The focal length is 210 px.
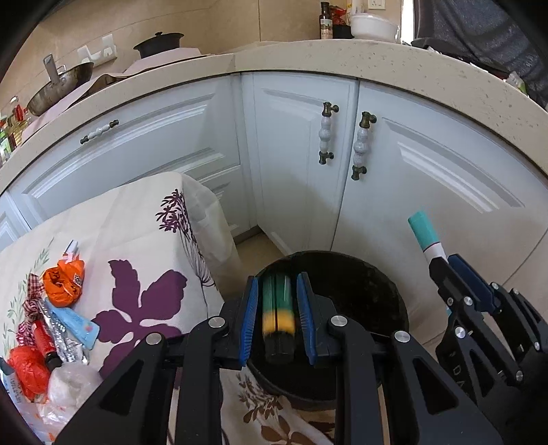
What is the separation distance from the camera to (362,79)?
0.24 m

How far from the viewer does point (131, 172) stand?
1.560 feet

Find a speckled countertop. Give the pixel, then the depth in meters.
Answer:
(376, 65), 0.184 meters

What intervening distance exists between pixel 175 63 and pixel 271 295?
1.885 feet

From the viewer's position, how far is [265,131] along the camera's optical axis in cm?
53.3

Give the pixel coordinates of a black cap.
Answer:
[279, 348]

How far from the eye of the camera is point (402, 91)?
7.83 inches

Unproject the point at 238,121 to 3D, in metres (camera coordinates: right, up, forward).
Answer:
(-0.120, 0.340, 0.587)

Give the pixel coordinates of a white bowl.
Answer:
(373, 25)

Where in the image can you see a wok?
(58,85)

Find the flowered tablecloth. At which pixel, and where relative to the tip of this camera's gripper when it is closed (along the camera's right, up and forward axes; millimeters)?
[144, 246], offset (-126, 18, 41)

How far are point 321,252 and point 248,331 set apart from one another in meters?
0.32

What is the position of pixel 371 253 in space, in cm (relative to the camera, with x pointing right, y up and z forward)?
(19.4, -4.9, 40.0)

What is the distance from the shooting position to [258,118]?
528mm

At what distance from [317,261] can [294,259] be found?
47 millimetres

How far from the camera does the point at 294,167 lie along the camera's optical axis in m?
0.50

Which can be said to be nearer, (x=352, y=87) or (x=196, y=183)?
(x=352, y=87)

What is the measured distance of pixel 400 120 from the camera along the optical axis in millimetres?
227

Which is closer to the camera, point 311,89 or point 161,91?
point 311,89

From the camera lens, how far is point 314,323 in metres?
0.08

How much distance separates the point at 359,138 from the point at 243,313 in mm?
292

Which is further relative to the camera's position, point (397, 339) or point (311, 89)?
point (311, 89)

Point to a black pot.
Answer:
[159,42]
